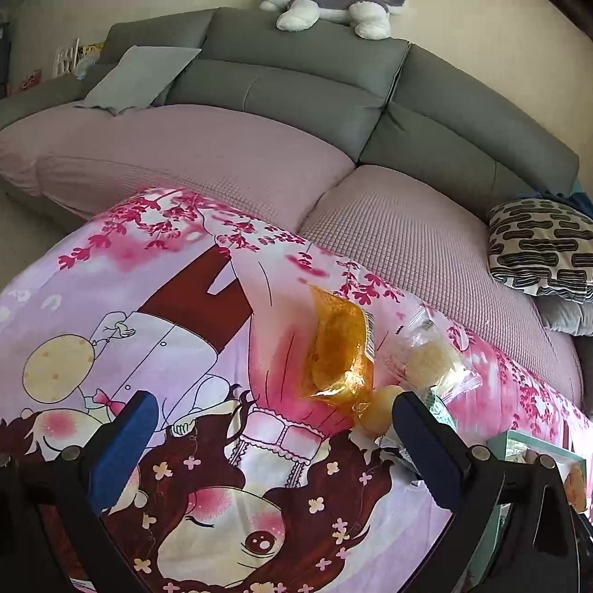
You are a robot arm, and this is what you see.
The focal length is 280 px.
Query: Jaw opening for the orange-wrapped snack at pixel [339, 365]?
Result: The orange-wrapped snack at pixel [339, 365]: about 5.0 centimeters.
Query: What is the maximum extent of the orange-wrapped snack at pixel [339, 365]?
Result: It measures roughly 8.5 centimeters.
Query: Please tell me the depth of the cartoon-print cloth as seen from the camera.
Result: The camera is 23.4 centimeters from the cartoon-print cloth.
Query: Measure the cartoon-print cloth at pixel [179, 297] to the orange-wrapped snack at pixel [339, 365], straight line.
Result: Just about 14.4 centimeters.
Query: What's the camera's distance to the orange-wrapped snack at pixel [339, 365]?
Result: It's roughly 19.4 centimeters from the lens.
